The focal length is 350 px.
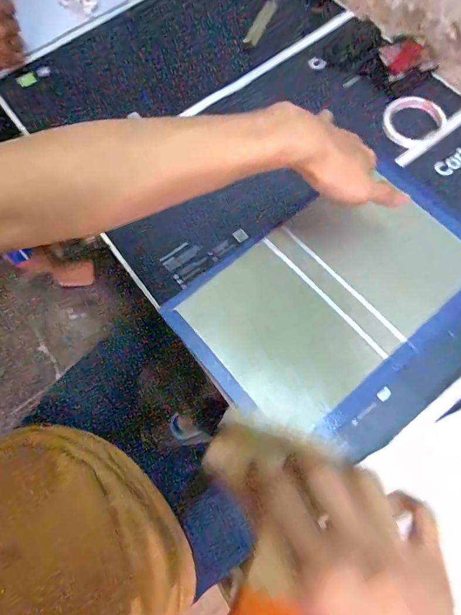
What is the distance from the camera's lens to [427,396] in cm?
44.1

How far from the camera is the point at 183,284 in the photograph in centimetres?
37.3

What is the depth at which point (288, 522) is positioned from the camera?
170 millimetres

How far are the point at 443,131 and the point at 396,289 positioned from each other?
33.4cm

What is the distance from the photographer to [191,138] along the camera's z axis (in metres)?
0.252

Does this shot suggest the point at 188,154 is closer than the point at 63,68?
Yes

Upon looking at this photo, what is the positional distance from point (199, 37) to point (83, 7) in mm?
231

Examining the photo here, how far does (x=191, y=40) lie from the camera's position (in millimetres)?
758

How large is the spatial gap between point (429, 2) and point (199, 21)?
1.423 feet

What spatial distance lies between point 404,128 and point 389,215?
0.895 ft

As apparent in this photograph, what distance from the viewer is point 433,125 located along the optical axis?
0.571m

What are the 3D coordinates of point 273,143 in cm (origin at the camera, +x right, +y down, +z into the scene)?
(3.2, -12.2, 26.4)

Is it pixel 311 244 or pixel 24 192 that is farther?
pixel 311 244

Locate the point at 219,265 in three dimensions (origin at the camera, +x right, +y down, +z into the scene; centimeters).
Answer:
(-1.2, -4.5, 37.9)

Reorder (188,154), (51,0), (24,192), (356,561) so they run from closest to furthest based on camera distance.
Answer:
1. (356,561)
2. (24,192)
3. (188,154)
4. (51,0)

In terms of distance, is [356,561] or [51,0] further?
[51,0]

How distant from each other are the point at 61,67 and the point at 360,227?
0.675 metres

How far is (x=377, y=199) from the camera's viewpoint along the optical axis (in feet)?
1.068

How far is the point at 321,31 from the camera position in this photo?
65.2cm

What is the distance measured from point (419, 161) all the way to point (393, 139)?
0.179ft

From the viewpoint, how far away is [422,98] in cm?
58.3

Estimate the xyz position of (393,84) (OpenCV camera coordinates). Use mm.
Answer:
(268, -366, 582)

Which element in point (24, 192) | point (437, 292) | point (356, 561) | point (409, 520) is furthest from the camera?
point (437, 292)
